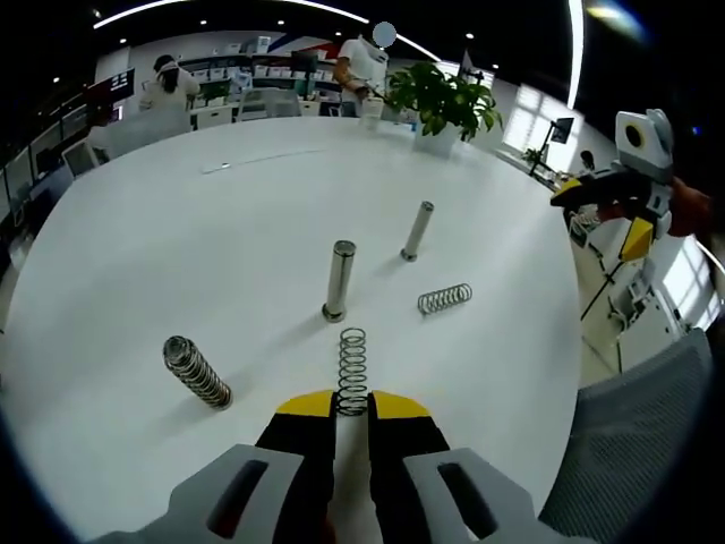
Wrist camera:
How far off is the loose spring near (444, 299) from the spot at pixel (404, 101)?
A) 112.0 centimetres B) 75.5 centimetres
B)
How far off is the spot at pixel (531, 383) from the spot at pixel (318, 98)?
A) 2258.0 centimetres B) 4678.9 centimetres C) 1089.7 centimetres D) 525.9 centimetres
D)
How far off is the spot at pixel (428, 126) from the spot at pixel (307, 86)?
A) 377.7 centimetres B) 178.4 centimetres
A)
How far off is the spot at pixel (526, 198) from the spot at pixel (428, 217)?
A) 152.1 centimetres B) 68.0 centimetres C) 227.4 centimetres D) 101.7 centimetres
B)
